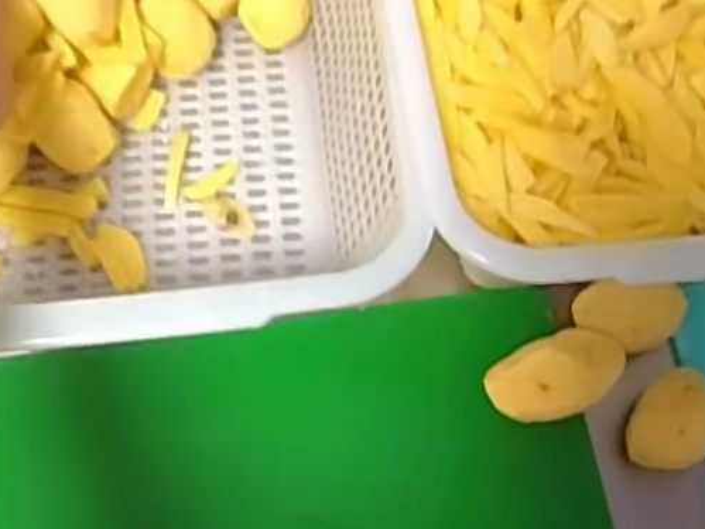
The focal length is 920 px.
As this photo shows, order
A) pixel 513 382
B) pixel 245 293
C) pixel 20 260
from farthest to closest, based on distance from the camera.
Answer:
pixel 20 260, pixel 513 382, pixel 245 293

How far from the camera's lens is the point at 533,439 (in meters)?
0.538

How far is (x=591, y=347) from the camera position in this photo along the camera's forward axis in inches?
20.70

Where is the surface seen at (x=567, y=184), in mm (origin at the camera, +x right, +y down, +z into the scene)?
(120, -45, 512)

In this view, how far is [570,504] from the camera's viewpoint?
1.732 feet

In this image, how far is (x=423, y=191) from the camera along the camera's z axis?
47.6cm

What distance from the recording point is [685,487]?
56.3cm

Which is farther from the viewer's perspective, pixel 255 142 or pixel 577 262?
pixel 255 142

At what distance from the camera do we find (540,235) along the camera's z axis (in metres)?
0.497

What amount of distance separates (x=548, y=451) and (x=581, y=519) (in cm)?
4.2

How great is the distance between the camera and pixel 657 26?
541 millimetres

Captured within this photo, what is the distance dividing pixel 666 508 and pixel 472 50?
0.995 feet

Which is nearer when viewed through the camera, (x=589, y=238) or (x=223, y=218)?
(x=589, y=238)

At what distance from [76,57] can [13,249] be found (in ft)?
0.432

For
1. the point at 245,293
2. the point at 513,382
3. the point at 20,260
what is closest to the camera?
the point at 245,293

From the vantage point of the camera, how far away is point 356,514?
54.3 centimetres

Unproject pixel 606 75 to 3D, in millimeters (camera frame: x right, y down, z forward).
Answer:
(145, -108, 524)

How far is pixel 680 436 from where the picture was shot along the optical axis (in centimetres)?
53.5

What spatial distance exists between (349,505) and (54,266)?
241mm

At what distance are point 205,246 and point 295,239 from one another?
5.9 cm

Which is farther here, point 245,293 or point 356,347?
point 356,347

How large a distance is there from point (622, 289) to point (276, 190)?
23.4 centimetres

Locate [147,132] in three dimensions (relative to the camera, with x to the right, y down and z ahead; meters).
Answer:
(-0.140, -0.090, 0.625)
